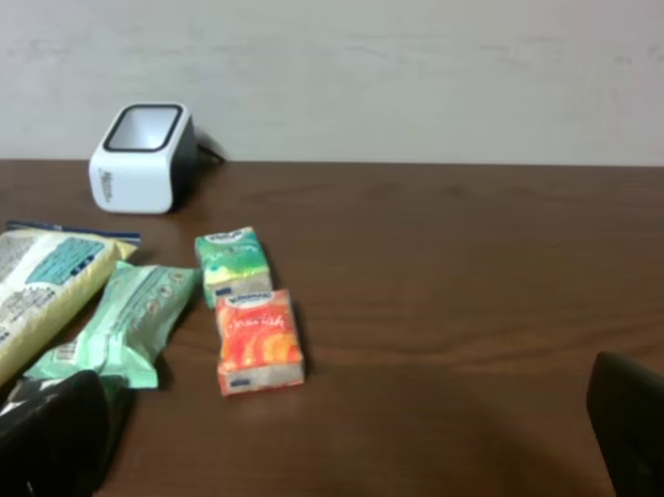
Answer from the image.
Suppose the robot is aiming for the pale green pouch at (117, 344) but is positioned above the packet at (231, 255) by mistake. To fix this, should it move left or right?

left

Were the pale green pouch at (117, 344) moved across to the gripper's other side, would it appear left of the gripper in the image?

no

Scanning upward from the bottom edge of the image, which of the orange tissue pack at (260, 365) or the packet at (231, 255) do you hit last?

the packet

